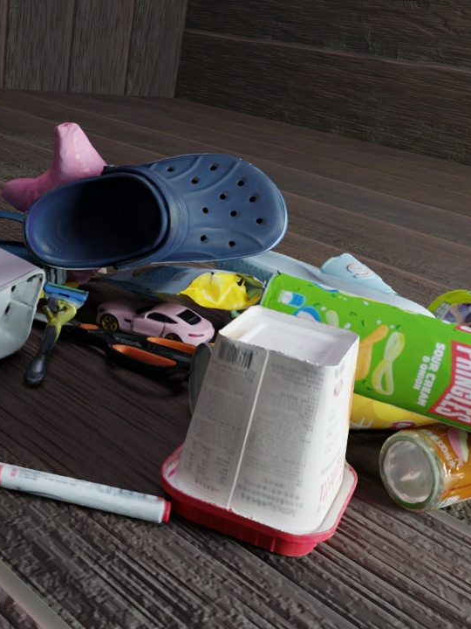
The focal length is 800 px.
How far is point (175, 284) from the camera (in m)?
0.78
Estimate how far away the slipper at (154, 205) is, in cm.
74.6
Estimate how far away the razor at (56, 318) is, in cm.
71.2
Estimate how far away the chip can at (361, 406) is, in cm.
64.6
